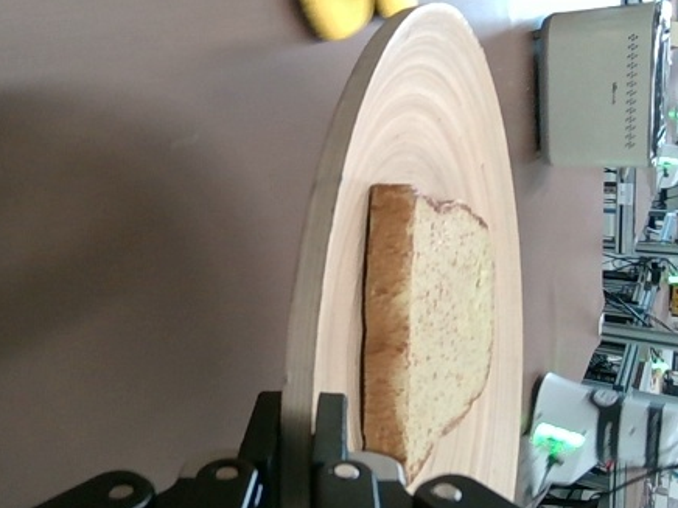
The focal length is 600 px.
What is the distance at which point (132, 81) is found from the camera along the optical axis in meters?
0.31

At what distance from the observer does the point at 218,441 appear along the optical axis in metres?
0.40

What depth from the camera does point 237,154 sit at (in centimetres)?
38.8

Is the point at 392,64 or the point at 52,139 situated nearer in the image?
the point at 392,64

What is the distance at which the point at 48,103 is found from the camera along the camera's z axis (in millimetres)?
277

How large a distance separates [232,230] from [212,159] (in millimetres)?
49

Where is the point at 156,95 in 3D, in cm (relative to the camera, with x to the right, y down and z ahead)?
(-10.1, -8.8, 32.8)

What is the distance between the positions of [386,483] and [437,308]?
0.436 feet

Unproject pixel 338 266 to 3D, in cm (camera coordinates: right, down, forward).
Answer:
(0.0, 0.4, 19.9)

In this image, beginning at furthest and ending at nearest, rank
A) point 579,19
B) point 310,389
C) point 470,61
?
point 579,19
point 470,61
point 310,389

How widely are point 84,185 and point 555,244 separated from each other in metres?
1.01

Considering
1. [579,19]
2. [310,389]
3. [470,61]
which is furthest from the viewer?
[579,19]

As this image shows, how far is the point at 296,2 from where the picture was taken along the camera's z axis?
0.42 m

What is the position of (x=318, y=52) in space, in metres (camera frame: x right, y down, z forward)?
(-0.016, -0.154, 0.452)

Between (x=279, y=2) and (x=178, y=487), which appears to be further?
(x=279, y=2)

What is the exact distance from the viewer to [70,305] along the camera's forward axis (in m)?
0.30

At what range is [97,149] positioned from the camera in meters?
0.30

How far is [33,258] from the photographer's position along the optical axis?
10.96 inches

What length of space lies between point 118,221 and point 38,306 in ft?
0.20

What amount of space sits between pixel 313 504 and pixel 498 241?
25.1cm

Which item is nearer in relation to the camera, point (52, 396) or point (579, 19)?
point (52, 396)

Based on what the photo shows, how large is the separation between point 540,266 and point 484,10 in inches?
19.56

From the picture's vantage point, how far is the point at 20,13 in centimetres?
26.1
